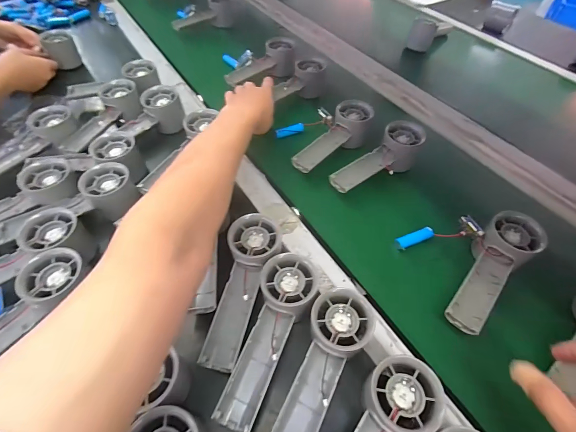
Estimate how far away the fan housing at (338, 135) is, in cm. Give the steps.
Endpoints: (367, 103), (307, 173)
Physical size ≈ 14.5 cm
Apparent size = √((367 − 307)² + (173 − 103)²) = 92 px
Focal length ≈ 310 px
Distance = focal length × physical size / apparent size = 310 × 14.5 / 92 = 48.9 cm
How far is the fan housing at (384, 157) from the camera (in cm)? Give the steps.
Endpoints: (342, 193), (419, 125)
Physical size ≈ 15.4 cm
Apparent size = √((419 − 342)² + (193 − 125)²) = 103 px
Distance = focal length × physical size / apparent size = 310 × 15.4 / 103 = 46.3 cm
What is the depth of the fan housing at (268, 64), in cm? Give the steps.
Endpoints: (225, 75), (294, 64)
Physical size ≈ 13.9 cm
Apparent size = √((294 − 225)² + (75 − 64)²) = 70 px
Distance = focal length × physical size / apparent size = 310 × 13.9 / 70 = 61.6 cm
